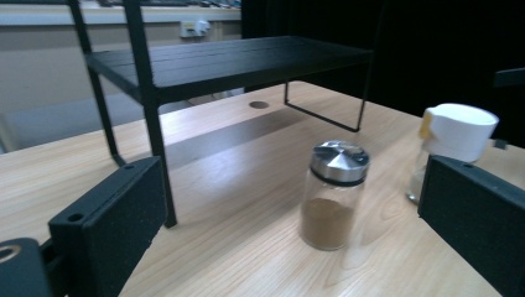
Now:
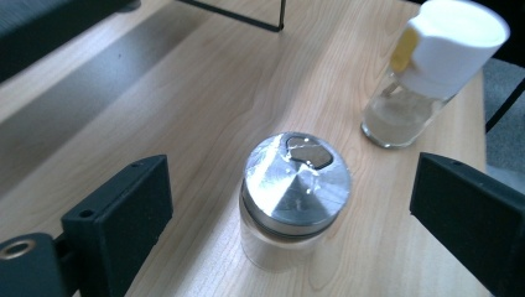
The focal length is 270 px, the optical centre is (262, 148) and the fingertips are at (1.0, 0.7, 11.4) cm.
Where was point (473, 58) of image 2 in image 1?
[474, 130]
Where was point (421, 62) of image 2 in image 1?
[437, 132]
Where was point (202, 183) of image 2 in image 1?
[281, 192]
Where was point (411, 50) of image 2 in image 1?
[428, 123]
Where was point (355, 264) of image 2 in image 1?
[380, 265]
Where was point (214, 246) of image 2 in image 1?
[277, 225]
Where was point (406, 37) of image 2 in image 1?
[427, 116]
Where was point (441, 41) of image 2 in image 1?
[448, 119]
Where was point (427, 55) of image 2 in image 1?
[441, 127]
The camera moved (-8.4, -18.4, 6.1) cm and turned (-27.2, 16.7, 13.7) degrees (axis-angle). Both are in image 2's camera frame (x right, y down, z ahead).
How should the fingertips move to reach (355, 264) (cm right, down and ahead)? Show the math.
Same point in image 1: (380, 265)
Lens distortion: small
Corrected for the turn = (380, 265) rotated by (27.2, -16.7, -13.7) degrees = (296, 109)
Shift in y = 109 - 264 = -155 px
Pixels from centre = 109 - 148 = -39 px
Depth = (focal length · move down - pixels from centre · move ahead) / shift = (270 · (-18.4) - (-39) · 6.1) / (-155) = (-4968 - (-237.9)) / (-155) = -4730.1 / (-155) = 30.5 cm
Right of the camera = (x - centre x) · depth / focal length = (355 - 262) · 30.5 / 270 = 10.5 cm
Down from the camera = (y - centre y) · depth / focal length = (264 - 148) · 30.5 / 270 = 13.1 cm
Offset = (right, down, depth) - fingertips = (10.5, 13.1, 30.5) - (1.0, 0.7, 11.4) = (9.5, 12.4, 19.1) cm
Between the fingers? no
